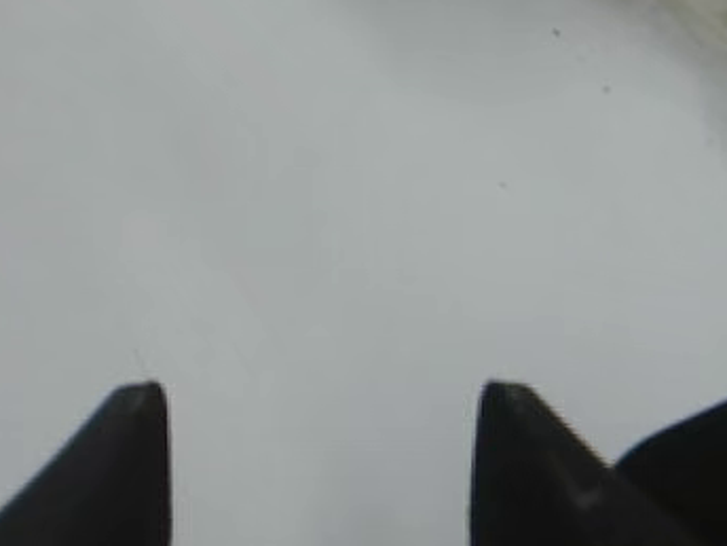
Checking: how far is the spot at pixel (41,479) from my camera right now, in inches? 3.7 in
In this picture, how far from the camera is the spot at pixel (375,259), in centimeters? 37.3 cm
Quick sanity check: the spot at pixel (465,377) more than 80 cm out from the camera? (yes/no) No
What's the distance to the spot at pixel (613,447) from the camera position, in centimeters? 37.8 cm
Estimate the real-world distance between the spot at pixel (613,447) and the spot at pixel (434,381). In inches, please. 2.6 in
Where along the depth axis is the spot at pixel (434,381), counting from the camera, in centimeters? 37.6 cm
